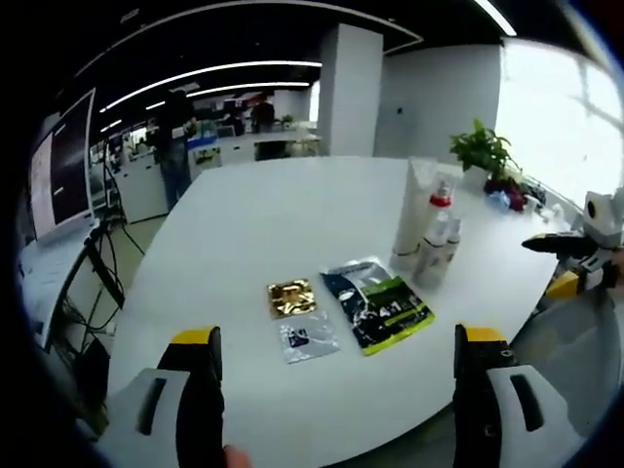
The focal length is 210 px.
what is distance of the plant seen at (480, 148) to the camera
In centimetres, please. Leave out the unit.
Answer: 76.9
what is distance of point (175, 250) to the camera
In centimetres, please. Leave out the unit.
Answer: 34.4
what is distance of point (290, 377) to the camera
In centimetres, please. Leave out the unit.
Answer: 18.2
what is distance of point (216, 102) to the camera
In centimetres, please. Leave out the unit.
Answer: 353.2
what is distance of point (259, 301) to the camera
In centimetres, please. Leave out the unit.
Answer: 26.7
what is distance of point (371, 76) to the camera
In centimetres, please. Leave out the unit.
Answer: 215.5
